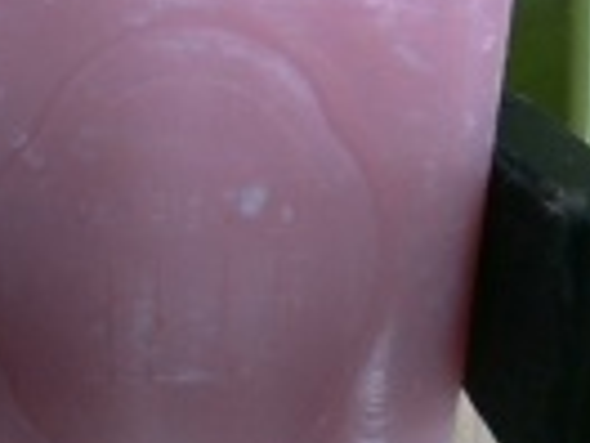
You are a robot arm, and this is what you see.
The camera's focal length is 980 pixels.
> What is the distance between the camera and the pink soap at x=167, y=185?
6.3 cm.
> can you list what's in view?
a pink soap-like block, a black gripper finger
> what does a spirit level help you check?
it helps you check whether a surface is perfectly level or upright.
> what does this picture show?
it's a blurry close-up of a smooth pink block, probably a bar of soap, with a rounded outline on its face and a black gripper finger beside it.
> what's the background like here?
mostly hidden, with a bit of blurry green
